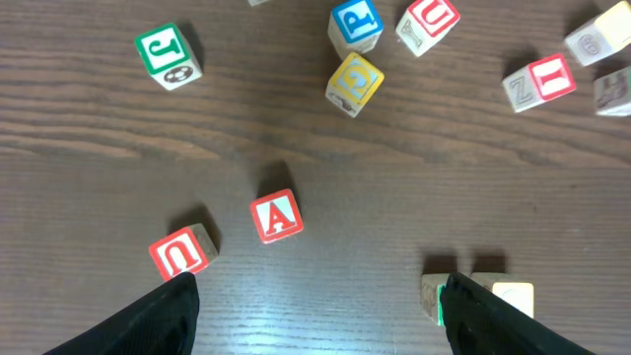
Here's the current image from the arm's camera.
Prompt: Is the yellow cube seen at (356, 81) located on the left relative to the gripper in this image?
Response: No.

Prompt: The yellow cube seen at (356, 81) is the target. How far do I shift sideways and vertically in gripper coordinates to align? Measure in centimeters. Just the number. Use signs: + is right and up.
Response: (2.8, 3.4)

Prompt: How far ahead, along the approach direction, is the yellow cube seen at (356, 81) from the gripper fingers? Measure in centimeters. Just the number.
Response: 16.1

